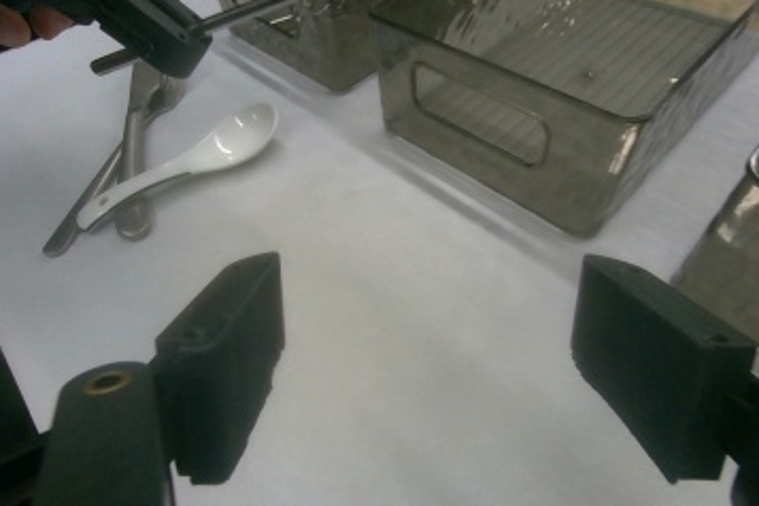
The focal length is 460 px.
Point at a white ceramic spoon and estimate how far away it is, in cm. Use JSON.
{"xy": [241, 135], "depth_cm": 30.3}
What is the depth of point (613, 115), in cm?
18.0
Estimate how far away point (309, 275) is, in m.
0.239
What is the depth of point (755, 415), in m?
0.064
